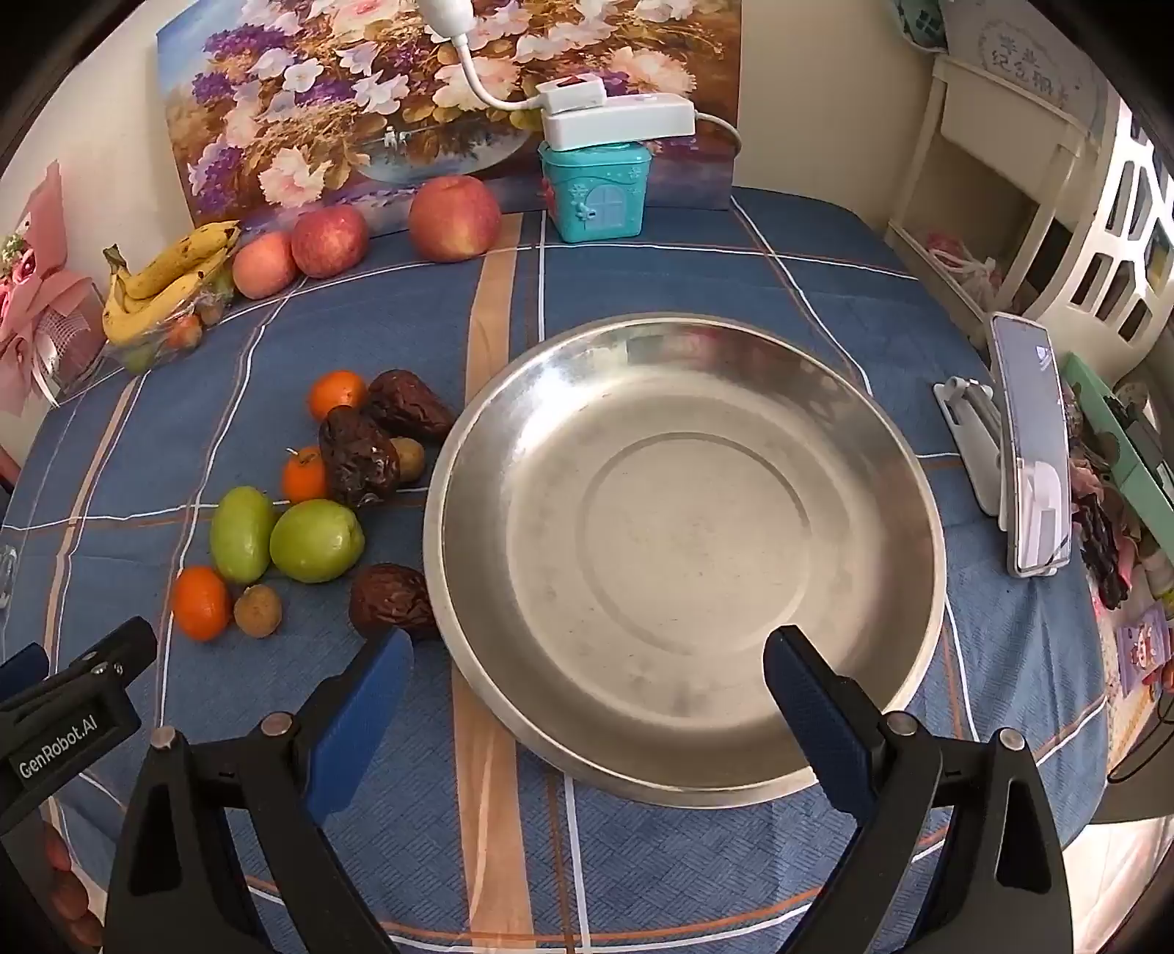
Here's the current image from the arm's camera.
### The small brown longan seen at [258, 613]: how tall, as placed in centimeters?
Around 1.8 centimetres.

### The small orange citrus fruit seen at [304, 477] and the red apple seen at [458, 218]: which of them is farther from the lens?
The red apple.

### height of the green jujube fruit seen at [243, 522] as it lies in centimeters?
Around 3.0 centimetres.

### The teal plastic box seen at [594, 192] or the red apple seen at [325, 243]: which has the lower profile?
The red apple.

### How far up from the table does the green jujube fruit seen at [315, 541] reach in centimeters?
Around 2.7 centimetres.

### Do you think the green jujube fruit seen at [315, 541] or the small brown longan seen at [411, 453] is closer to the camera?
The green jujube fruit.

